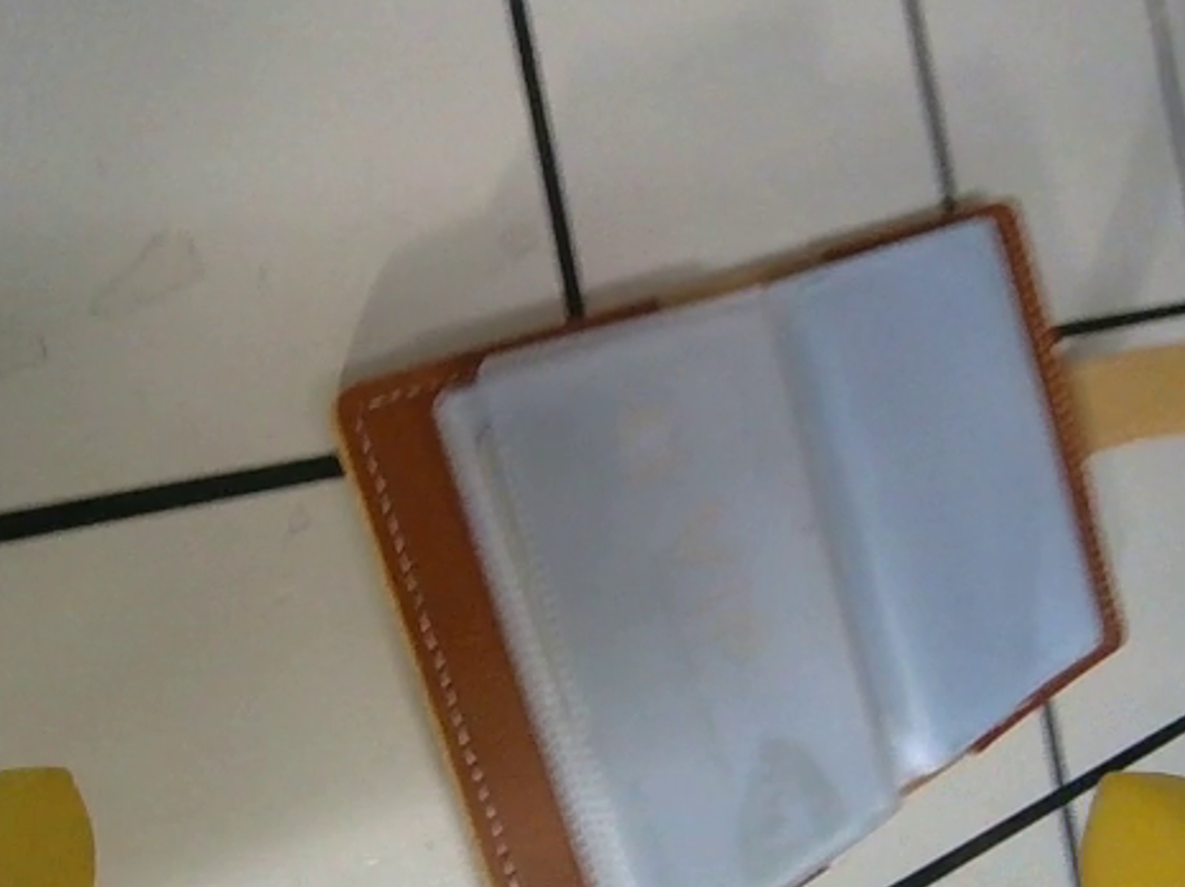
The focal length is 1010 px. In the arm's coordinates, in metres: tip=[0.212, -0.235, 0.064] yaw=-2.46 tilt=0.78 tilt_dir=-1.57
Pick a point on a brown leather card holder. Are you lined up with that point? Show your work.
Brown leather card holder: pixel (442, 679)
Going straight down, the gripper lands at: (364, 736)
Gap right in the picture ≈ 0.010 m
Gap up in the picture ≈ 0.007 m
Picture right, in the arm's axes = (cos(yaw), sin(yaw)) = (cos(-2.46), sin(-2.46)) = (-0.777, -0.630)
Picture up, in the arm's axes = (-sin(yaw), cos(yaw)) = (0.630, -0.777)
Move = gap right × picture right + gap up × picture up = 0.010 × (-0.777, -0.630) + 0.007 × (0.630, -0.777) = (-0.003, -0.012) m
New position = tip + move = (0.212, -0.235) + (-0.003, -0.012) = (0.209, -0.247) m
Distance to move = √((-0.003)² + (-0.012)²) = 0.012 m
Lined up (within 0.02 m)? 0.012 < 0.02, so yes
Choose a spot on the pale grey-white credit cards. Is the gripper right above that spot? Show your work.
Pale grey-white credit cards: pixel (689, 628)
Going straight down, the gripper lands at: (364, 736)
Gap right in the picture ≈ 0.051 m
Gap up in the picture ≈ 0.014 m
Picture right, in the arm's axes = (cos(yaw), sin(yaw)) = (cos(-2.46), sin(-2.46)) = (-0.777, -0.630)
Picture up, in the arm's axes = (-sin(yaw), cos(yaw)) = (0.630, -0.777)
Move = gap right × picture right + gap up × picture up = 0.051 × (-0.777, -0.630) + 0.014 × (0.630, -0.777) = (-0.031, -0.043) m
New position = tip + move = (0.212, -0.235) + (-0.031, -0.043) = (0.181, -0.278) m
Distance to move = √((-0.031)² + (-0.043)²) = 0.053 m
Lined up (within 0.02 m)? 0.053 ≥ 0.02, so no
